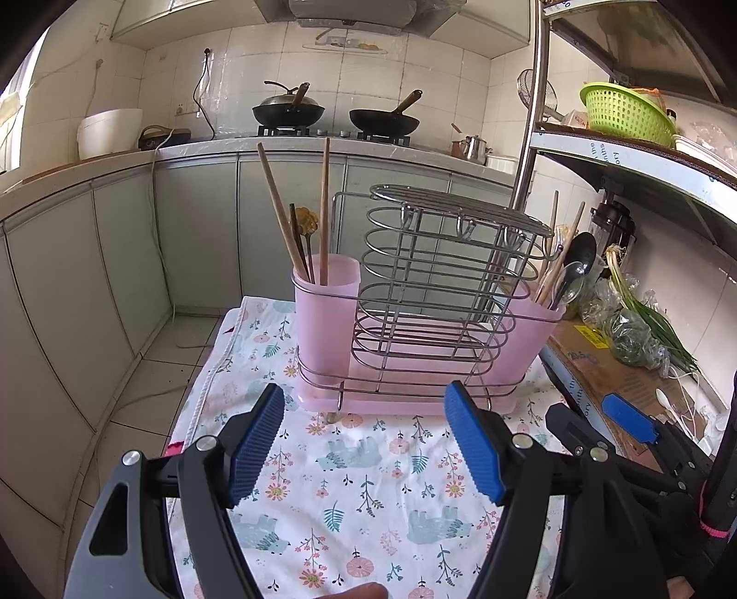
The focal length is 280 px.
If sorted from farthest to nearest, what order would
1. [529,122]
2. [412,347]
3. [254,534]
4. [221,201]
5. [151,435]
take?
[221,201] > [151,435] > [529,122] > [412,347] > [254,534]

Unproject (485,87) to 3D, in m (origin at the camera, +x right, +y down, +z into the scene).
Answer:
(0.700, -1.328, 1.162)

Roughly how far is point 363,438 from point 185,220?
3.527 ft

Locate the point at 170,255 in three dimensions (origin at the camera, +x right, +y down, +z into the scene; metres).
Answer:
(-0.835, -0.250, 0.980)

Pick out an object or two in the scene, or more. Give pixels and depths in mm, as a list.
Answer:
- floral cloth [369, 484]: 245 mm
- pink utensil rack [415, 341]: 369 mm

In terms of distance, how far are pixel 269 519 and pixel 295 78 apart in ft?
5.580

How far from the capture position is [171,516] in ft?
0.533

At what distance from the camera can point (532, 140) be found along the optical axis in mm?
471

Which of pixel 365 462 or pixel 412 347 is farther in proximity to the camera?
pixel 412 347

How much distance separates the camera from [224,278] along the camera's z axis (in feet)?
3.547

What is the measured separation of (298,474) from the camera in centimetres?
24.2

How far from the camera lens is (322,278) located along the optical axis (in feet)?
0.792

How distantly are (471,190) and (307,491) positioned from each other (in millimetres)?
1112

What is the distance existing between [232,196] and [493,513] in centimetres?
112.6

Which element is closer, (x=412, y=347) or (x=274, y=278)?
(x=412, y=347)

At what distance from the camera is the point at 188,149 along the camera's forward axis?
0.762 metres

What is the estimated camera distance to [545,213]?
3.035 ft

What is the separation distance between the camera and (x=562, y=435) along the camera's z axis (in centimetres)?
12.2
